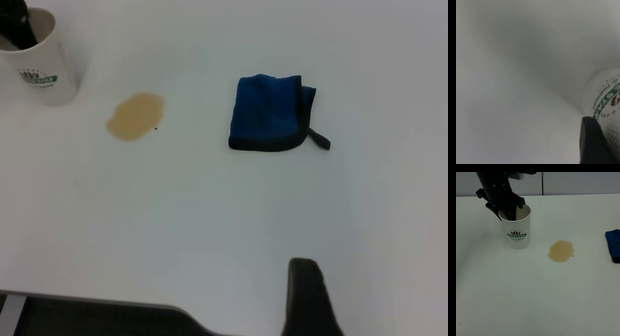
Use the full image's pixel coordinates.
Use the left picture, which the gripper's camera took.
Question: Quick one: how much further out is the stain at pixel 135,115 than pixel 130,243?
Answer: 11.0 centimetres.

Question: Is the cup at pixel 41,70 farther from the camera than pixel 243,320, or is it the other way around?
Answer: The cup at pixel 41,70.

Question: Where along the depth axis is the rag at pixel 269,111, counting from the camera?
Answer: 59.1 centimetres.

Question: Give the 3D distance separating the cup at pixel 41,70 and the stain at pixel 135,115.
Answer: 13.7 centimetres.

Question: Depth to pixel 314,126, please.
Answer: 58.9 centimetres.

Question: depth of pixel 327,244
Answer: 49.4 centimetres.

